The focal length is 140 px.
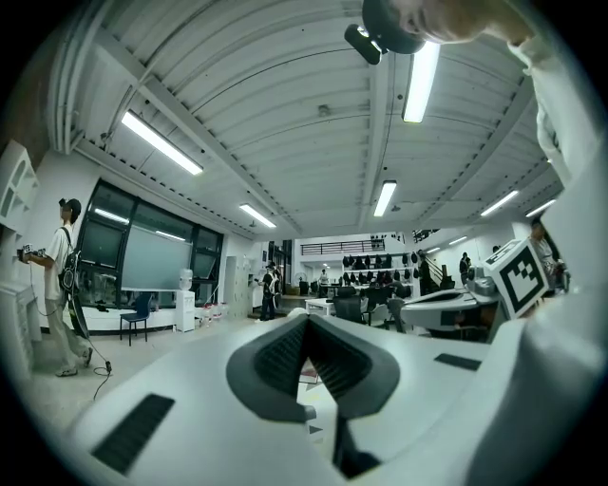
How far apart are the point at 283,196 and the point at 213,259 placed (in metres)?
2.983

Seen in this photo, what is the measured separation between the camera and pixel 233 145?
1.587 metres

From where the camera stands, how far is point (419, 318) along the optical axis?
140 mm

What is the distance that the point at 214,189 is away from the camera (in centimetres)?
250.9

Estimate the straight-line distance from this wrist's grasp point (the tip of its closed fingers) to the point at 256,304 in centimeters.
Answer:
510.1

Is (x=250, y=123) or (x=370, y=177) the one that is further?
(x=370, y=177)

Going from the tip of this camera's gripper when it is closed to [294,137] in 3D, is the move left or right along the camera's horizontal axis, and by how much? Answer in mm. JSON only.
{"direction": "left", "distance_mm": 128}

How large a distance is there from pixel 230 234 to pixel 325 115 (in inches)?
160.34

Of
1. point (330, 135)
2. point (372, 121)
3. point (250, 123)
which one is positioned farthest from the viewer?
point (330, 135)

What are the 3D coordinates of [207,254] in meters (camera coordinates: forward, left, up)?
(3.696, 2.784, -0.295)

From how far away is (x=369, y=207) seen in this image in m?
2.902

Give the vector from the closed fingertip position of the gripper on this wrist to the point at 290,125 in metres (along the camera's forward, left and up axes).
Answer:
(1.261, 0.163, 1.432)

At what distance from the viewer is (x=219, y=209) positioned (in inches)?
131.17

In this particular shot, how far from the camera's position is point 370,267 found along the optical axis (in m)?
3.508

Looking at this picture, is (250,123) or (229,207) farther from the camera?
(229,207)

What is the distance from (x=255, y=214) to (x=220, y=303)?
2716 millimetres

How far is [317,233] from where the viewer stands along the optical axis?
15.107 ft

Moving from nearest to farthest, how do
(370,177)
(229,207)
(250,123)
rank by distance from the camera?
(250,123) → (370,177) → (229,207)

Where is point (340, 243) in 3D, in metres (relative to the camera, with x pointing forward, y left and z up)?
(5.155, -1.353, 0.045)

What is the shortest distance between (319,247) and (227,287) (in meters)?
3.327

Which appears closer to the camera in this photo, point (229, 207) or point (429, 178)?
point (429, 178)

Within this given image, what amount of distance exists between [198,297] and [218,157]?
3726 mm

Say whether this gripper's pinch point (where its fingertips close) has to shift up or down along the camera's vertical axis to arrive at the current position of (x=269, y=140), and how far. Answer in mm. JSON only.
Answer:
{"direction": "up", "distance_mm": 1388}

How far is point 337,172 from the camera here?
2140 mm

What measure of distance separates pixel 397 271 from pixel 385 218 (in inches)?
61.50

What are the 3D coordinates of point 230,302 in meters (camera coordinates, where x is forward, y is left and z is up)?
(3.580, 2.040, -1.609)

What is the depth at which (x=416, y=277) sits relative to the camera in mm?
3017
